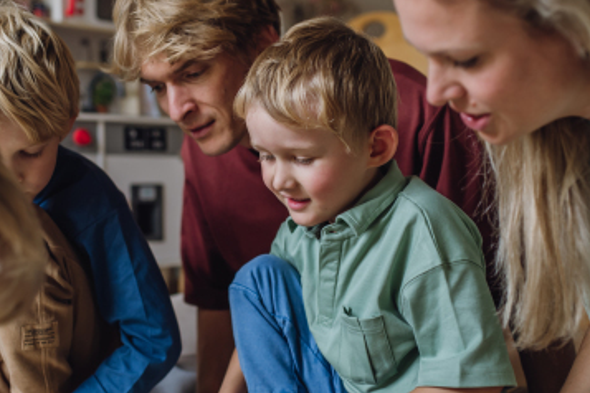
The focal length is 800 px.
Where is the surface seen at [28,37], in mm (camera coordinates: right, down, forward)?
(-414, -248, 1248)

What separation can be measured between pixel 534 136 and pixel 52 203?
81 cm

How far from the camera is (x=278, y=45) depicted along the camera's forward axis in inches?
45.8

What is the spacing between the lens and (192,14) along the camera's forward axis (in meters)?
1.32

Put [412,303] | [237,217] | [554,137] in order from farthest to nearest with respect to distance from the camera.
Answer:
[237,217]
[412,303]
[554,137]

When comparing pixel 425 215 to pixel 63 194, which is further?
pixel 63 194

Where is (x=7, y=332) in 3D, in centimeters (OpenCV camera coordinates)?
(-44, 21, 122)

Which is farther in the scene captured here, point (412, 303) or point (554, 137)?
point (412, 303)

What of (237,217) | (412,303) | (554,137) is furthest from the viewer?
(237,217)

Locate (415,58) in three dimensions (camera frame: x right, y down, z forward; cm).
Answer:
(51, -59, 345)

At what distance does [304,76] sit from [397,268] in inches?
11.2

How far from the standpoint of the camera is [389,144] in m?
1.12

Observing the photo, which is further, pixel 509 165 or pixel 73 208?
pixel 73 208

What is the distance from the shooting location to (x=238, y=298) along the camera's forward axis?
3.93 feet

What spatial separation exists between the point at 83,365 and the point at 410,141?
67 cm

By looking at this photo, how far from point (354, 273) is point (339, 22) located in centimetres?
39

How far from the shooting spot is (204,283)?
1.59 metres

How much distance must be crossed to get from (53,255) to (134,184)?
2319 mm

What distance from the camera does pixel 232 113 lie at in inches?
53.5

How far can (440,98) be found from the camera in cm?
72

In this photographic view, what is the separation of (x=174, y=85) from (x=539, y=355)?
0.75m

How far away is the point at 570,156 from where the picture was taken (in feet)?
2.75

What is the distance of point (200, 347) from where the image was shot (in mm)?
1566
